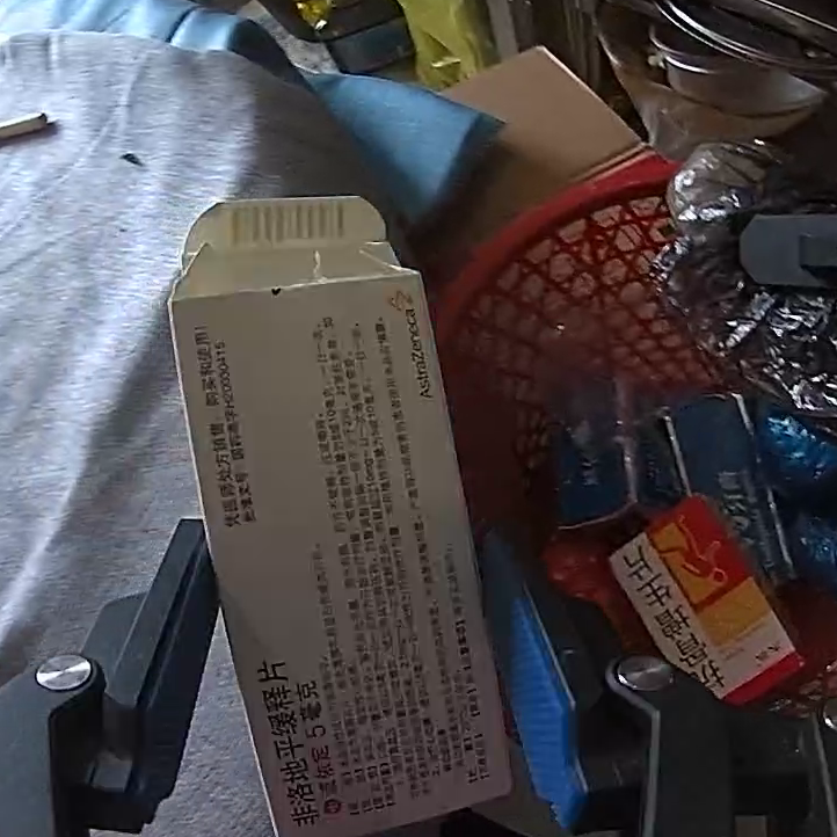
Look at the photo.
(1) Which object, the red plastic lattice basket or the white printed cardboard medicine box, has more distance to the camera?
Solution: Looks like the red plastic lattice basket.
(2) Before I do anything, I need to know how wide the white printed cardboard medicine box is.
Solution: I'd put it at 4.4 centimeters.
